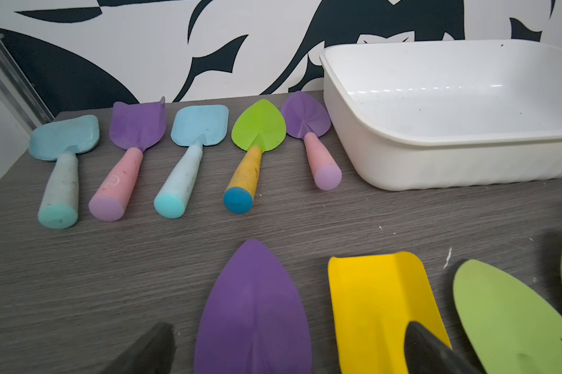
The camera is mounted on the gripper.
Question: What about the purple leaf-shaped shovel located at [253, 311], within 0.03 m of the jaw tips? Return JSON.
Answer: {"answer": false}

